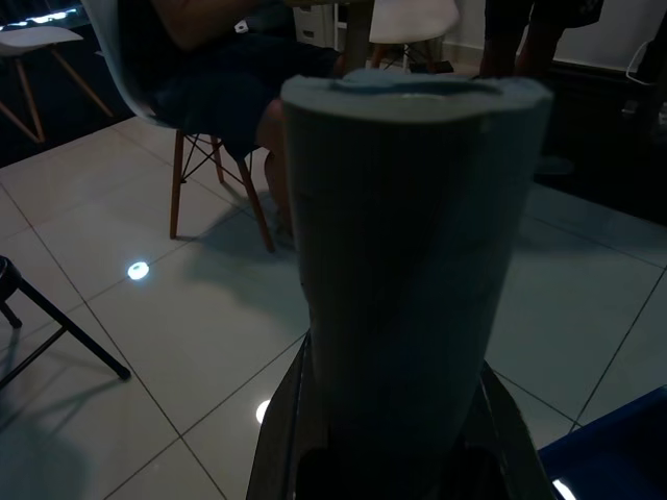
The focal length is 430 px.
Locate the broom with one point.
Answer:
(415,271)

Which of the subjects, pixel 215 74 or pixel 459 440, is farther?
pixel 215 74

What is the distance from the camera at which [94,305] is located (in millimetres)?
1168

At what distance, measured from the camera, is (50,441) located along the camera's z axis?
0.885m

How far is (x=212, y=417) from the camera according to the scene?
899mm

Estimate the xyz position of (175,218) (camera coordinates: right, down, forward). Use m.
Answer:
(-0.492, -0.098, 1.313)

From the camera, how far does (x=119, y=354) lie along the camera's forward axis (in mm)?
1036

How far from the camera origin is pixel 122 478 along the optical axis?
821 millimetres

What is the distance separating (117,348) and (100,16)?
78.5 centimetres

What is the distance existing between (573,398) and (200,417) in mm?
770

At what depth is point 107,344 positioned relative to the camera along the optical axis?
106.0cm

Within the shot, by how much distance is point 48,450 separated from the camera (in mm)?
870

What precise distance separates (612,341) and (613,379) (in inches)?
4.00

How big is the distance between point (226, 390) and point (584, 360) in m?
0.781

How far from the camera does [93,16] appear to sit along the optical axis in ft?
3.236

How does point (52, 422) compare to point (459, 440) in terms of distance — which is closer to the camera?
point (459, 440)

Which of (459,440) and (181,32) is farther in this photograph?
(181,32)

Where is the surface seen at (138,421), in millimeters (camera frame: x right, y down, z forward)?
(-419, 361, 903)
